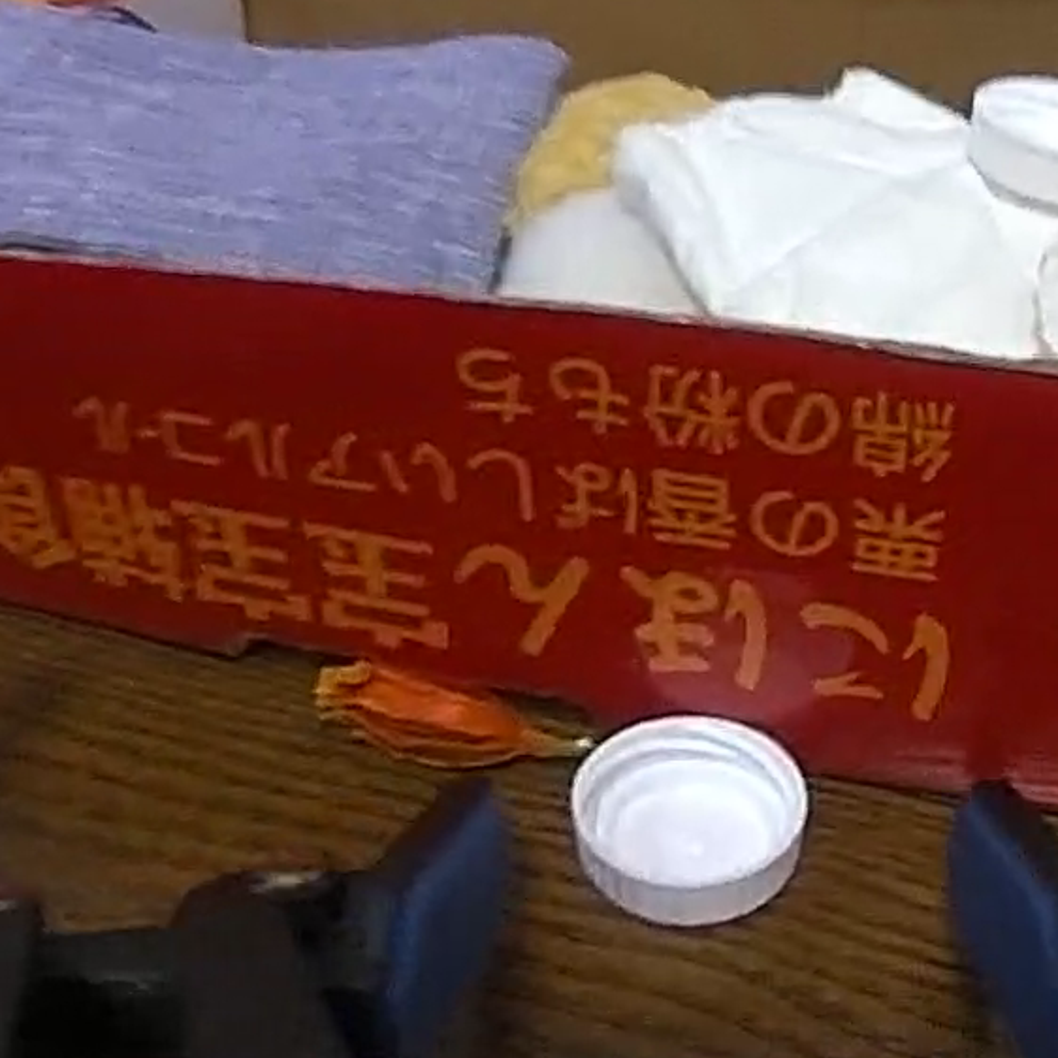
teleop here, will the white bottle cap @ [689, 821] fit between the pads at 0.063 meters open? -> yes
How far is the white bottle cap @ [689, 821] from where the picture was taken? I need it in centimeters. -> 17.4
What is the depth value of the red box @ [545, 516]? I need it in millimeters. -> 174
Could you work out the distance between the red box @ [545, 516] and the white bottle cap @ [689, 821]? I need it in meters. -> 0.043
